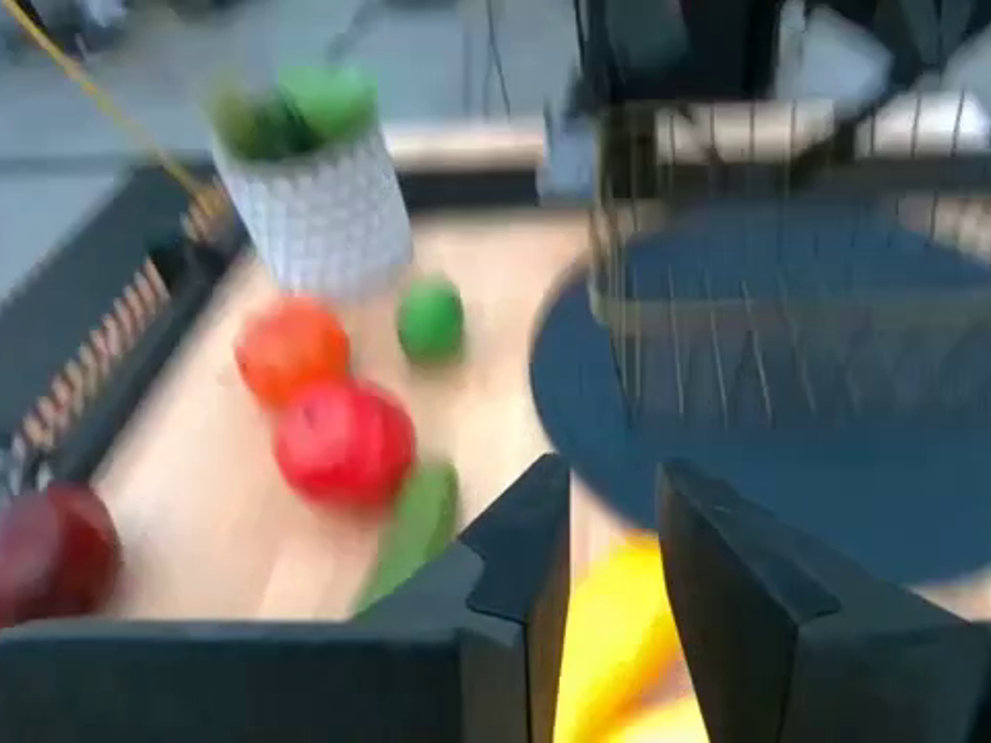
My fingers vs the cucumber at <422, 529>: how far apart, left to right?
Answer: Should be 80 mm to the left.
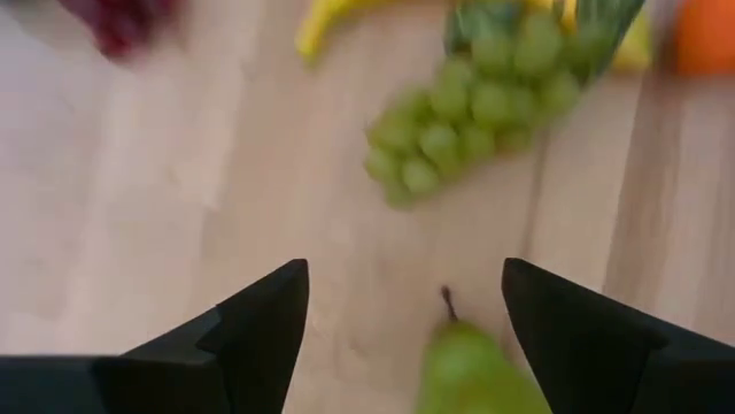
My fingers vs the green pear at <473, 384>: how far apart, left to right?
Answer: Should be 36 mm to the right.
